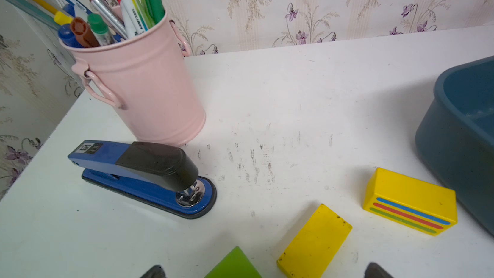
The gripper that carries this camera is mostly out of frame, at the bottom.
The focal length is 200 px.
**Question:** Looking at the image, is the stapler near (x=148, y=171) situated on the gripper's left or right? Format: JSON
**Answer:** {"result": "left"}

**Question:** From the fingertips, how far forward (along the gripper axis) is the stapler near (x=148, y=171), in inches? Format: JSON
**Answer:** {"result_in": 2.7}

